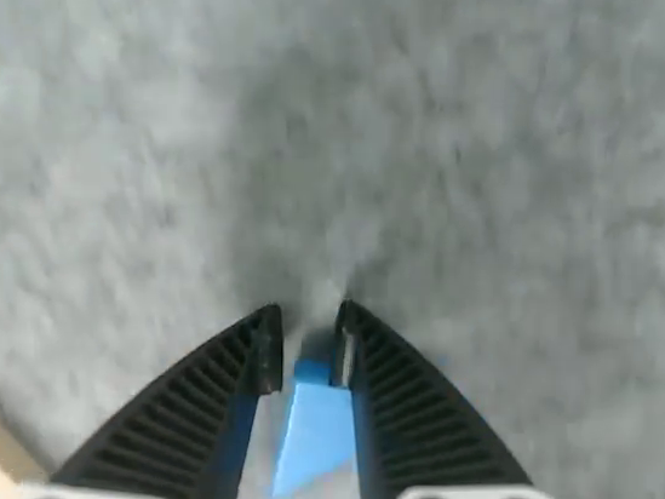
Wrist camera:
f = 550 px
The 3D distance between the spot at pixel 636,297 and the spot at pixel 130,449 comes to 9.6 cm.
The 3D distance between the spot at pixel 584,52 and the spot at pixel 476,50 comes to 1.7 cm.
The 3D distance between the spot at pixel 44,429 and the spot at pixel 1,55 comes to 8.6 cm.
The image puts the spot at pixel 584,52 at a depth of 9.2 cm.
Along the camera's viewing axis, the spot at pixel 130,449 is 8.4 cm out.
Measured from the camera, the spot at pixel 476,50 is 9.2 cm away.
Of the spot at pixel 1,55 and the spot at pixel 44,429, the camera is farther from the spot at pixel 44,429.
